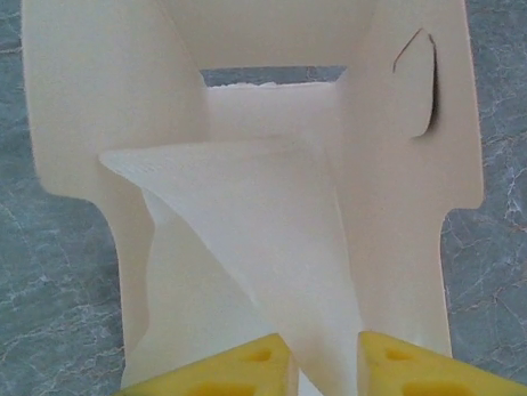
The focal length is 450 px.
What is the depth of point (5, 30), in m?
0.159
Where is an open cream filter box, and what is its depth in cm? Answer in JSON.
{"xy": [410, 178], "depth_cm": 10.1}
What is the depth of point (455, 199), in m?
0.080
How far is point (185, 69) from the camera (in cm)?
13.5
